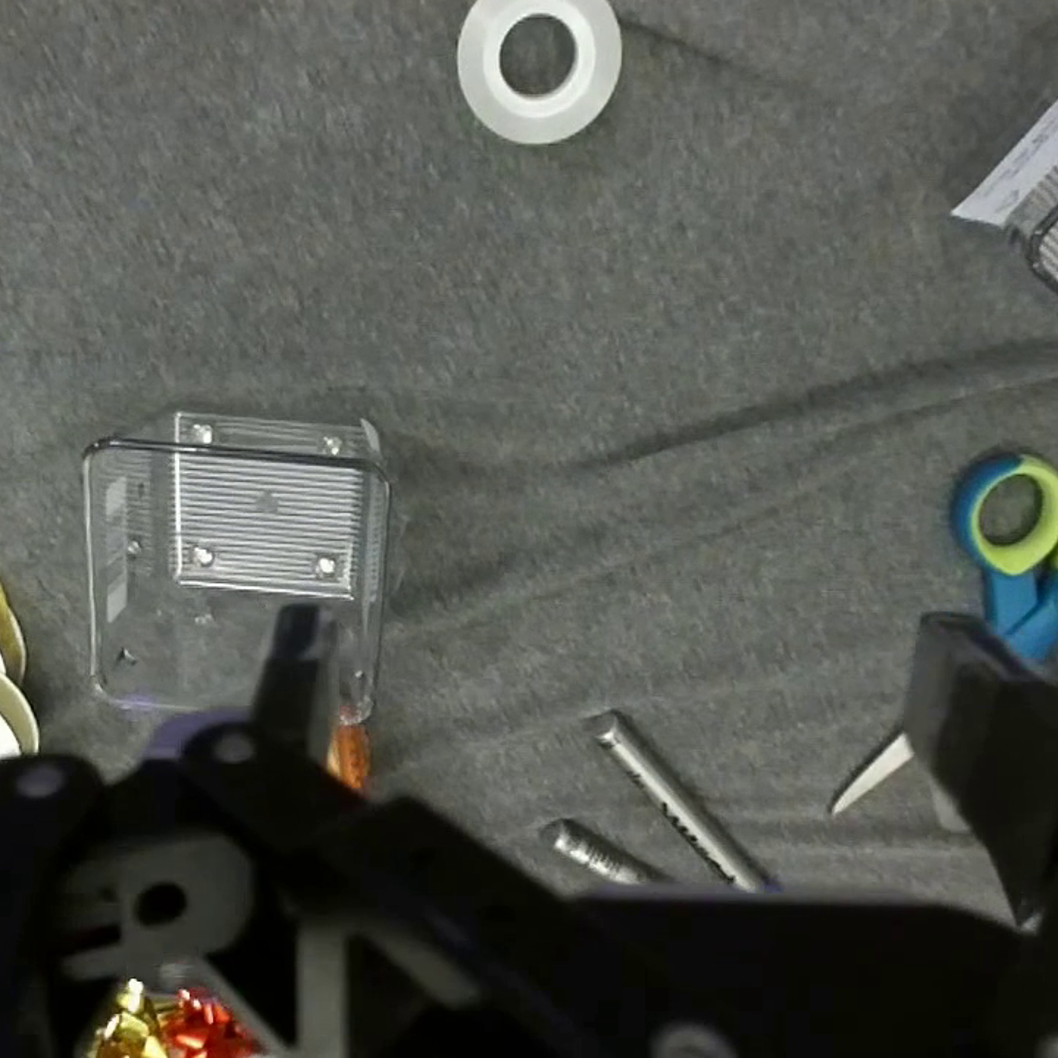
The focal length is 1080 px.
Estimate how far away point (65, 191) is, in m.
0.387
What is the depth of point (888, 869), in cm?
51.9
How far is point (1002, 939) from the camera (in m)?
0.090
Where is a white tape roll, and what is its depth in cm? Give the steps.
Location: (534, 119)
Edges: (459, 72), (619, 72)
Size in pixels = 619 − 459 = 160 px
Physical size ≈ 5.4 cm
Distance from the camera = focal length × physical size ÷ size in pixels = 1080 × 5.4 ÷ 160 = 36.5 cm
